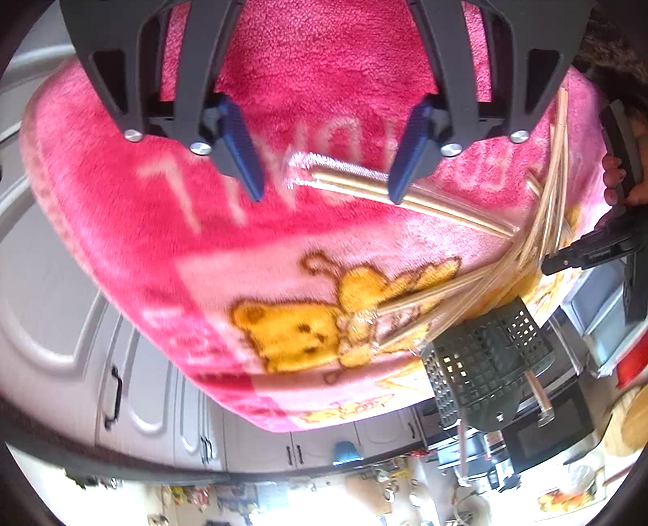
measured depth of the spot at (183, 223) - 12.8 cm
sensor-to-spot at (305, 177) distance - 12.5 cm
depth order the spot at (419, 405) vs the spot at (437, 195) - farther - the spot at (419, 405)
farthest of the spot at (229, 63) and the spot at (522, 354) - the spot at (522, 354)
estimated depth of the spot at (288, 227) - 14.5 cm
